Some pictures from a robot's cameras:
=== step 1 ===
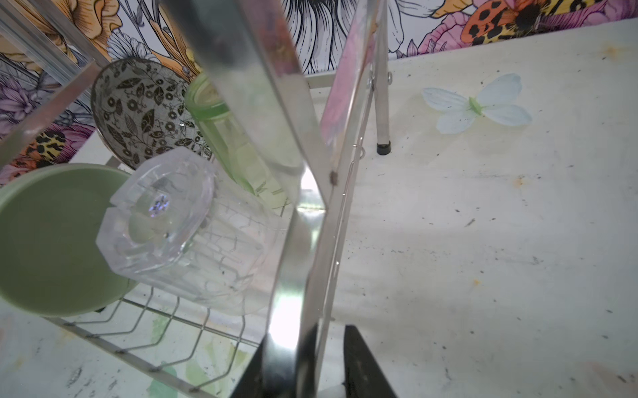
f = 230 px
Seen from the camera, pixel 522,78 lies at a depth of 11 inches.
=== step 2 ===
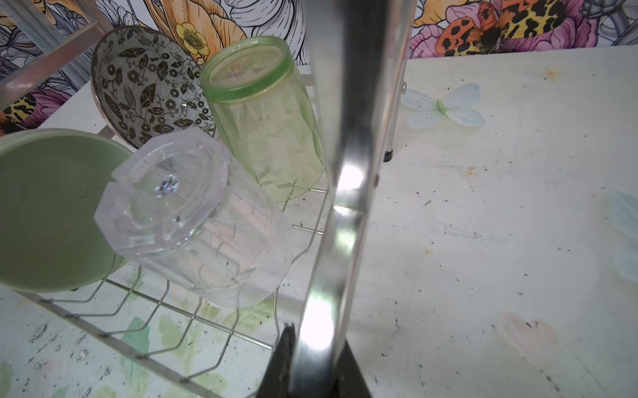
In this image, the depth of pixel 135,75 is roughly 9 inches.
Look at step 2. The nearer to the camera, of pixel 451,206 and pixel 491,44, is pixel 451,206.
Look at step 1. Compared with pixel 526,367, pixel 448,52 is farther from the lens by 7 inches.
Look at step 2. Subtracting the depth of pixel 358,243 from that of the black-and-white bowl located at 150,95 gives 7 inches.
